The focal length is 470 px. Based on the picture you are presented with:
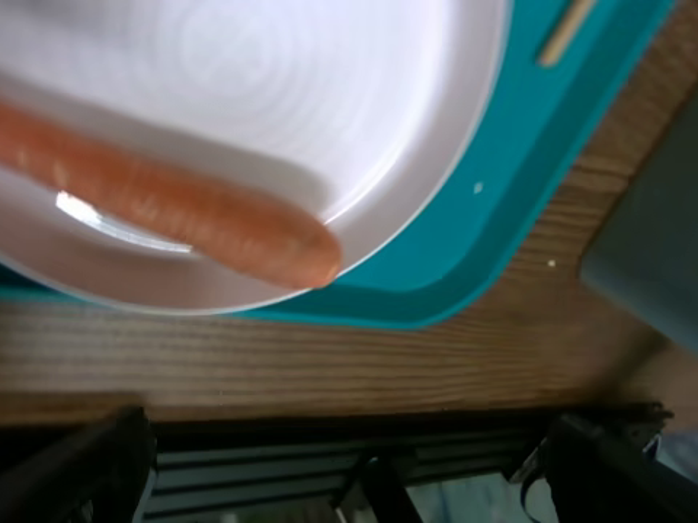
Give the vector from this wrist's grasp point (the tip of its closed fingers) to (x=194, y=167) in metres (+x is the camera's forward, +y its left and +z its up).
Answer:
(0.072, 0.054, 0.067)

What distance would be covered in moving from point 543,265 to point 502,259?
0.063m

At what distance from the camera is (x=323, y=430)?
0.284 metres

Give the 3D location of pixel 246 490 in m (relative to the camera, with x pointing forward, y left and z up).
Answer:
(0.274, 0.060, -0.134)

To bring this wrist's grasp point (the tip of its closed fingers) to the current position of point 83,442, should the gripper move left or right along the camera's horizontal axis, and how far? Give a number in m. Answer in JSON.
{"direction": "left", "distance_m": 0.041}

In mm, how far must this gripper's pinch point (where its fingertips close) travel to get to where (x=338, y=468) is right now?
226

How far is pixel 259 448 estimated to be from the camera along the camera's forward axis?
25.9cm

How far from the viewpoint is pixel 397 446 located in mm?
316

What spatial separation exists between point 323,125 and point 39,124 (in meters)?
0.091

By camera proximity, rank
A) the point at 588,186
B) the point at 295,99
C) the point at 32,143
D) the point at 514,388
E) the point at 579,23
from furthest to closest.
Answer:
the point at 514,388 > the point at 588,186 > the point at 579,23 > the point at 295,99 > the point at 32,143

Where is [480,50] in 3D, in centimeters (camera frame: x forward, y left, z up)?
(17.0, -4.8, 7.6)

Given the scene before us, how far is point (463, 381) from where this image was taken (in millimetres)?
329

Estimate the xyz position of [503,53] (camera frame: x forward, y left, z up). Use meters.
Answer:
(0.194, -0.064, 0.086)

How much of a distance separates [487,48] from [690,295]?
0.621ft

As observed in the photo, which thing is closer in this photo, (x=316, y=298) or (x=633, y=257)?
(x=316, y=298)

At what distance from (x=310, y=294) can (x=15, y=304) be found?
0.115m

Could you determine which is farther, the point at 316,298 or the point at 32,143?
the point at 316,298

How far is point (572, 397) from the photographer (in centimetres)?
41.9

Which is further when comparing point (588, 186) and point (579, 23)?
point (588, 186)

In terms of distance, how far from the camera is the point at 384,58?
0.172m

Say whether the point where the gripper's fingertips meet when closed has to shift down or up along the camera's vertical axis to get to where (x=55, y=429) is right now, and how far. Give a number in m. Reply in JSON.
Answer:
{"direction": "down", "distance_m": 0.042}

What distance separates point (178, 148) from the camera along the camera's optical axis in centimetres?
16.1

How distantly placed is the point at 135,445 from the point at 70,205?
101 mm

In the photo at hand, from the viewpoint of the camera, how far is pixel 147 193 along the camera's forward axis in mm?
147

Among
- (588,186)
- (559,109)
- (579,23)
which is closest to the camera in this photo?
(579,23)

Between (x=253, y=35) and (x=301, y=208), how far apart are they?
67 millimetres

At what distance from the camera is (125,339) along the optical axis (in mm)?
202
